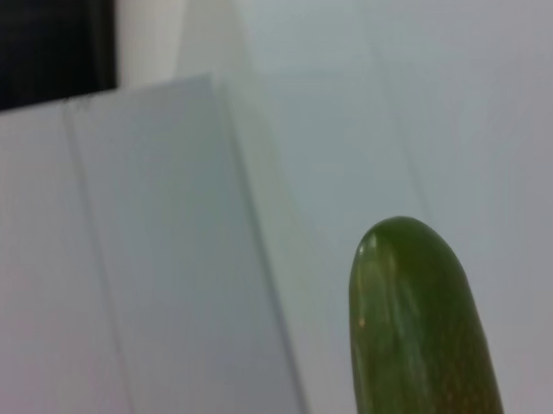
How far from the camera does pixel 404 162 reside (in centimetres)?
61.9

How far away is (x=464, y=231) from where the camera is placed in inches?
21.64

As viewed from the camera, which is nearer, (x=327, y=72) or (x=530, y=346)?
(x=530, y=346)

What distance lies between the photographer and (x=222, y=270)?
3.808ft

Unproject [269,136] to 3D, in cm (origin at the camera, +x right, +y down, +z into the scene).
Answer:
(-1.1, -11.5, 98.6)

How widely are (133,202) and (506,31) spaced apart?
843 millimetres

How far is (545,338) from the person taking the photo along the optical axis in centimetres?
48.5

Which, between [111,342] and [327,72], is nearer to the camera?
[327,72]

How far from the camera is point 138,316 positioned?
1.12 m

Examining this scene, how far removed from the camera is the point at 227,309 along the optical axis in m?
1.15

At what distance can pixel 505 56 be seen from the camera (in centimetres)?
45.1

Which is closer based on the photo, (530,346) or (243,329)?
(530,346)

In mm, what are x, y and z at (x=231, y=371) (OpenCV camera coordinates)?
(-84, 308, 1128)

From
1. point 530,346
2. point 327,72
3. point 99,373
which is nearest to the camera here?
point 530,346

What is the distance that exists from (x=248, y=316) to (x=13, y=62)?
283.2cm

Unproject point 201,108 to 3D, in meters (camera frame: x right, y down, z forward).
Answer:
(-0.148, -0.195, 1.204)

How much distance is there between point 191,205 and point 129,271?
0.558ft

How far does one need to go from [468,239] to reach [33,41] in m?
3.41

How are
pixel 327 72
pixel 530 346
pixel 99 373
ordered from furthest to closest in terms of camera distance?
pixel 99 373
pixel 327 72
pixel 530 346

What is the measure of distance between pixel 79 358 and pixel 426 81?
2.685 feet

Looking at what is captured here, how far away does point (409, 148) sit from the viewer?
0.60 meters

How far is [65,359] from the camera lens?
107.9cm

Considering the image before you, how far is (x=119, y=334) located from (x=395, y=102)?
2.374 ft
